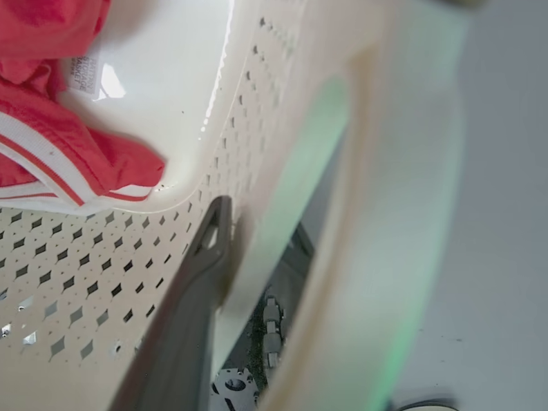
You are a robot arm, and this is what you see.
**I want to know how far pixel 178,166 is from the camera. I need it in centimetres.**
22.5 cm or so.

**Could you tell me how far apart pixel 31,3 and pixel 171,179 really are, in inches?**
Roughly 4.8 in.

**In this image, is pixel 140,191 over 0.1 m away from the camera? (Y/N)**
Y.

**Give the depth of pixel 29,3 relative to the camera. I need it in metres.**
0.137 m from the camera.

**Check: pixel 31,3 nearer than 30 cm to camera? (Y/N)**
Y.

